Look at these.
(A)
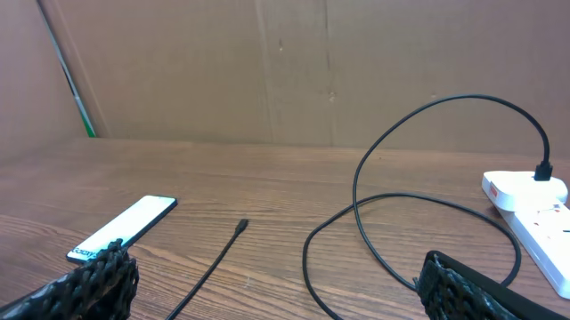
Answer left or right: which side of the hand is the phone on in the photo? left
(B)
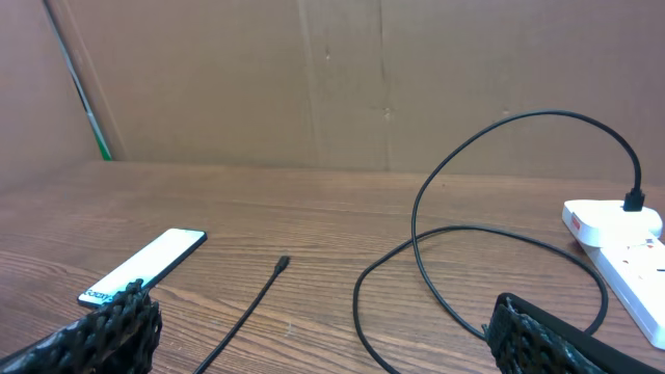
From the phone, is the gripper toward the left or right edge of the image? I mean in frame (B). right
